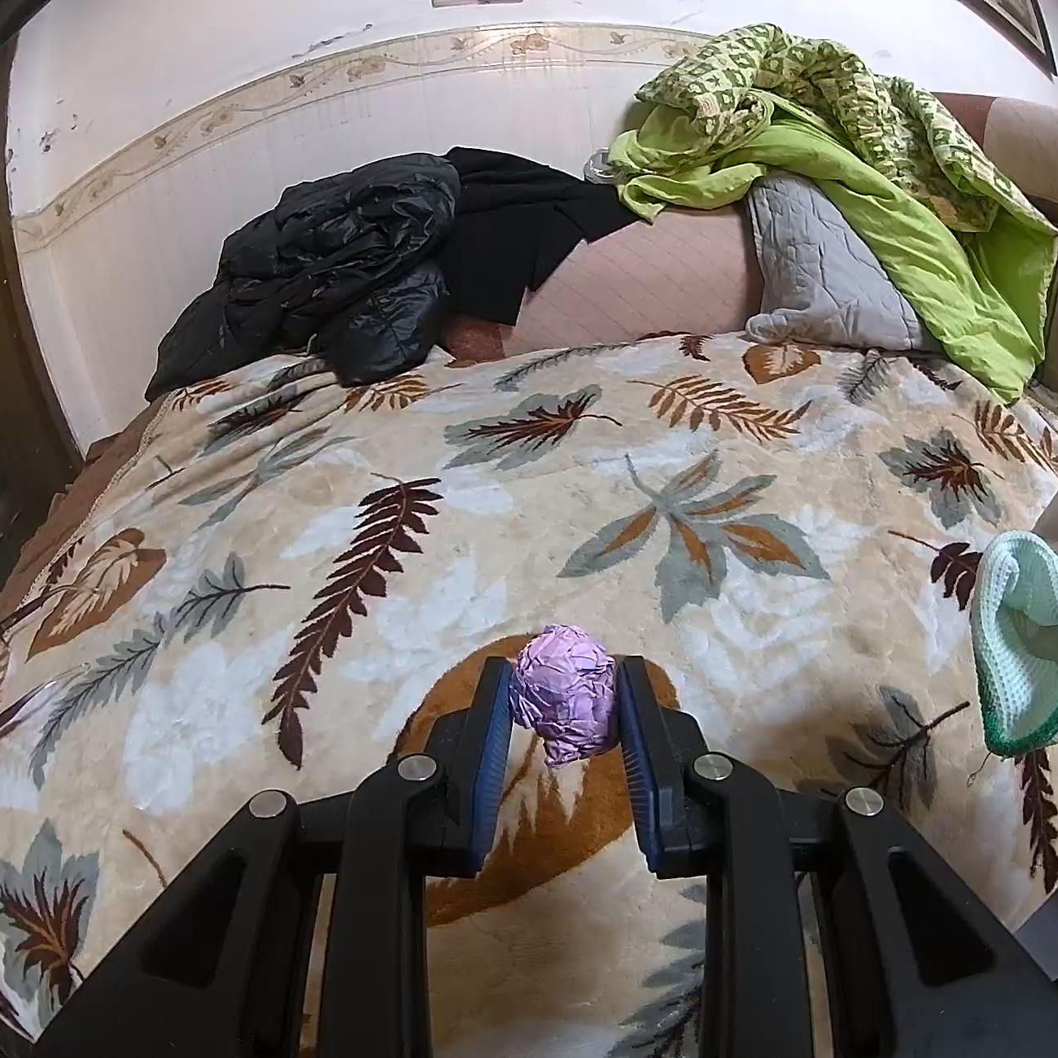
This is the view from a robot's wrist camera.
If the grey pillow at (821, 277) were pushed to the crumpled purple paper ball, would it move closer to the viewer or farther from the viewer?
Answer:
closer
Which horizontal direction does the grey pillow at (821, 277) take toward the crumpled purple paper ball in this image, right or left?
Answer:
left
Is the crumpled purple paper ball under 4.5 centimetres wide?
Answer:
yes
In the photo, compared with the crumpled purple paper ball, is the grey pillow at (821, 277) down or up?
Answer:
up
